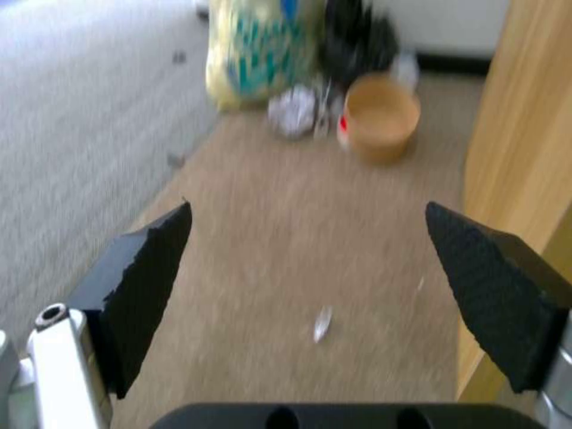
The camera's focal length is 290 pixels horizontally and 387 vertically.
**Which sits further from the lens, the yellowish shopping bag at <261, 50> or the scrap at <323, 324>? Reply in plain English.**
Of the scrap at <323, 324> and the yellowish shopping bag at <261, 50>, the one farther from the camera is the yellowish shopping bag.

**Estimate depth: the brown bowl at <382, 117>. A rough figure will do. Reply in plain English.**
Measured from the camera, the brown bowl at <382, 117> is 59 cm away.

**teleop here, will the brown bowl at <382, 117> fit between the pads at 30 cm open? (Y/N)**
Y

